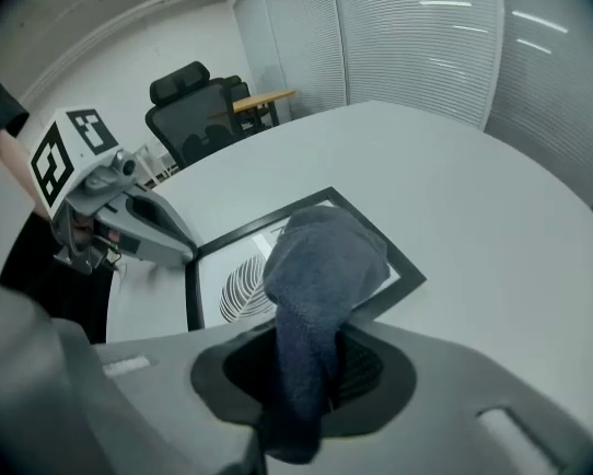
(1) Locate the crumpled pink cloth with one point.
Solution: I don't see any crumpled pink cloth in this image.
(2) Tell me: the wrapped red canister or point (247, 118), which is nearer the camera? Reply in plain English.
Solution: The camera can't see the wrapped red canister from here.
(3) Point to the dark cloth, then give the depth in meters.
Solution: (316, 263), 0.092m
